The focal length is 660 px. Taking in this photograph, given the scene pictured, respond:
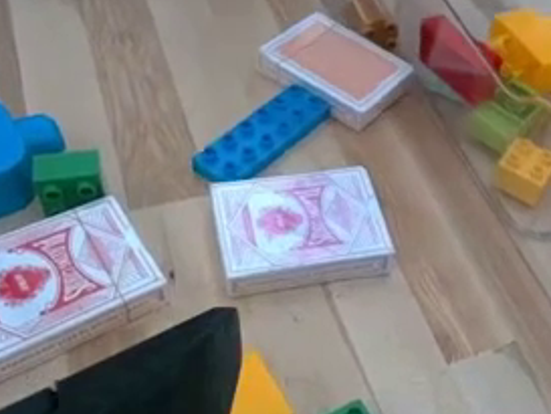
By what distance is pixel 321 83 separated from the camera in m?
0.446

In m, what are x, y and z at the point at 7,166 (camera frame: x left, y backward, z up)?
(0.134, -0.373, 0.020)

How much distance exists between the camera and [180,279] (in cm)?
36.9

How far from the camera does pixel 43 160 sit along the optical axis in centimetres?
37.8

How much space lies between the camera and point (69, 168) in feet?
1.227

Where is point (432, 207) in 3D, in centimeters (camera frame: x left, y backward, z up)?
(-9.9, -40.6, 0.0)

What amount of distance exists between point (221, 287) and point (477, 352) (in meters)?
0.143

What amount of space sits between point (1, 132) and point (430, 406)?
0.883 ft

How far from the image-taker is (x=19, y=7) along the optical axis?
0.511 meters

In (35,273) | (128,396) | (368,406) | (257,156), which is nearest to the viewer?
(128,396)

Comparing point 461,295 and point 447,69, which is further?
point 447,69

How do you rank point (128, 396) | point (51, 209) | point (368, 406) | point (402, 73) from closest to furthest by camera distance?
point (128, 396)
point (368, 406)
point (51, 209)
point (402, 73)

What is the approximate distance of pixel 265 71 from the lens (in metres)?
0.471

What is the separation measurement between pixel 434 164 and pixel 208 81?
0.539 feet

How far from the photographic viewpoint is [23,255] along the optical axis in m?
0.353

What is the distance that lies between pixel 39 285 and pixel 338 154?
0.190 m

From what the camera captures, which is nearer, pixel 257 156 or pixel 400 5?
pixel 257 156

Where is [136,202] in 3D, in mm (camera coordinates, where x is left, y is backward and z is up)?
(77, -402, 2)

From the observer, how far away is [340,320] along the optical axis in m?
0.354

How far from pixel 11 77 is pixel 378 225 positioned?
25.8 cm

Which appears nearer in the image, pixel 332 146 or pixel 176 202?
pixel 176 202

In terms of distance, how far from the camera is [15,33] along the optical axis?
0.493m

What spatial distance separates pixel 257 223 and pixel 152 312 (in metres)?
0.071
